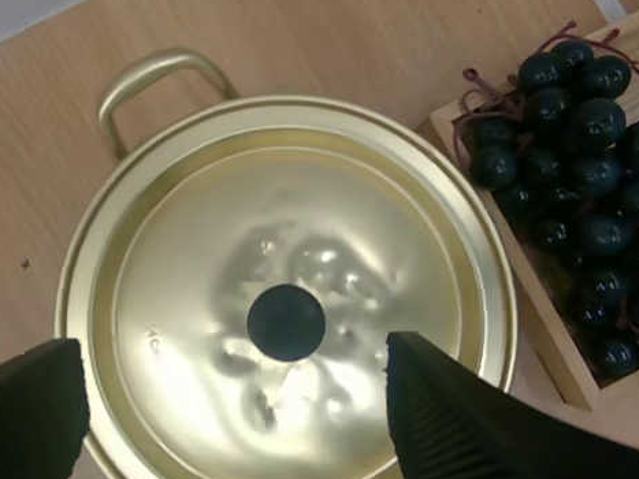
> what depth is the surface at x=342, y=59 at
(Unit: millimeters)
Around 292 millimeters
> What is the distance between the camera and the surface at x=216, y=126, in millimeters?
Around 204 millimeters
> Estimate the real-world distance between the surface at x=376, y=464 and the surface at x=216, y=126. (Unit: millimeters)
Around 142 millimeters
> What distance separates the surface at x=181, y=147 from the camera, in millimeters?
Around 203 millimeters
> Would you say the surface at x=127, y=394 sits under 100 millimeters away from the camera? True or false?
False
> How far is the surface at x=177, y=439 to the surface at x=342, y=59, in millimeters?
Around 209 millimeters
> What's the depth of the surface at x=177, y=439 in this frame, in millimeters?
Around 197 millimeters
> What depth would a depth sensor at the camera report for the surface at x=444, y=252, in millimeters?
Around 210 millimeters
